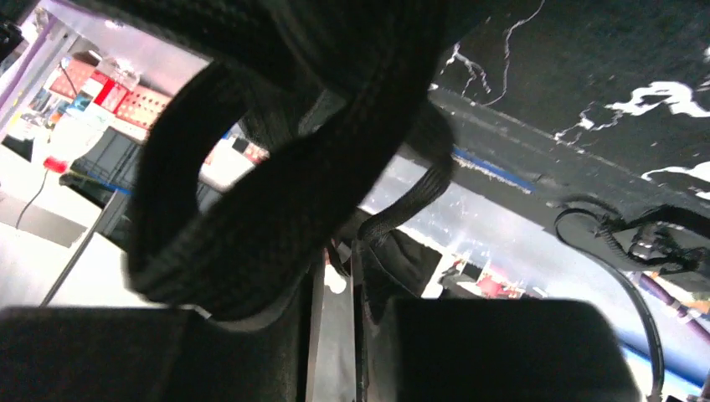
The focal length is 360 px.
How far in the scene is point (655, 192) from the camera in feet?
0.525

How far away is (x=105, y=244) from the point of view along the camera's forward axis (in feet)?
9.132

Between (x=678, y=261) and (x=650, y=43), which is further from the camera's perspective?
(x=678, y=261)

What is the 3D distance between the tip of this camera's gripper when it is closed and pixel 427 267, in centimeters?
99.1

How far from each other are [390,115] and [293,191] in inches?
0.94

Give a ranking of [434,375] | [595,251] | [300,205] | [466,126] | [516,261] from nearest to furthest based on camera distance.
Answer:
[434,375]
[300,205]
[466,126]
[595,251]
[516,261]

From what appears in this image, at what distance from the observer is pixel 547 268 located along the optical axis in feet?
1.260

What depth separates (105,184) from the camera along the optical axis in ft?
8.853

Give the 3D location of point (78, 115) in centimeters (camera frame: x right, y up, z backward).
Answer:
(-47.0, 15.1, -60.9)

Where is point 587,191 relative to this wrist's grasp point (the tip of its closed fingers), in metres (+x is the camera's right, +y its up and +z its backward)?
(0.131, 0.025, -0.042)

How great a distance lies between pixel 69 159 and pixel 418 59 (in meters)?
0.771

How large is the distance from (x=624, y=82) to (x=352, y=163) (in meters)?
0.103

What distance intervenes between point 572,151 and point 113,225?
3.292 meters

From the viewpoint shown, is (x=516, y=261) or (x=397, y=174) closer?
(x=397, y=174)

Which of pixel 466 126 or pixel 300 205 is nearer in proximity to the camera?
pixel 300 205

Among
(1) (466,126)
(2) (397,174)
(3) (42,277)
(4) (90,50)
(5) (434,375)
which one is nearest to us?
(5) (434,375)

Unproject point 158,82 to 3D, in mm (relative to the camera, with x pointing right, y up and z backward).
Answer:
(-341, 211, -622)

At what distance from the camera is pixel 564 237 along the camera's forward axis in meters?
0.261

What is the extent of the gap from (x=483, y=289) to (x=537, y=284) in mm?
273

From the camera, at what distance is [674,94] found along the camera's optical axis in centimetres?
10.8

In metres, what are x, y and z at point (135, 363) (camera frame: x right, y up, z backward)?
(-0.023, -0.017, -0.038)

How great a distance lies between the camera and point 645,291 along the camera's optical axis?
28.4cm

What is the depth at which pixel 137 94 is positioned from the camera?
0.717 m

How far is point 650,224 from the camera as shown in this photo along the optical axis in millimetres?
188

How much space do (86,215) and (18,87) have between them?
2.669 meters

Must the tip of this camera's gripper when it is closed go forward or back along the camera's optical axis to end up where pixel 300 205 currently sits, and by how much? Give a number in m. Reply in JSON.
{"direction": "back", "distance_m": 0.085}

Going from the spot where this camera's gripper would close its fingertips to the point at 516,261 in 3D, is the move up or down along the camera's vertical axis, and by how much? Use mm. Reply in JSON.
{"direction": "down", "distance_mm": 51}
